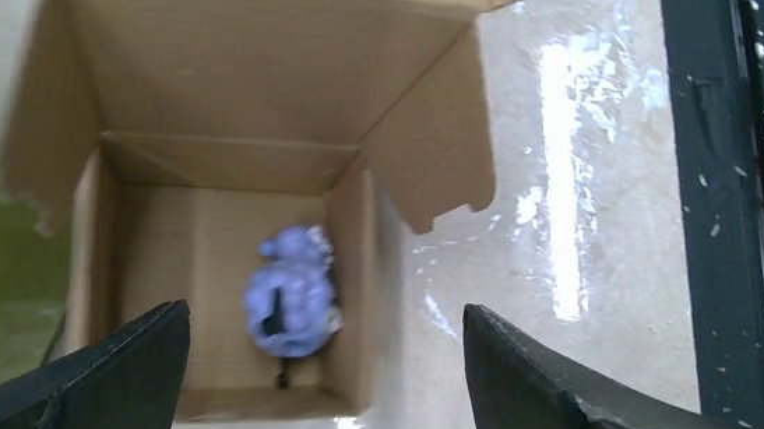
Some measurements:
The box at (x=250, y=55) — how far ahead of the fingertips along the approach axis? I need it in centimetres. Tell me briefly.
Close to 5.8 cm.
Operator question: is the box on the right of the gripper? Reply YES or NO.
NO.
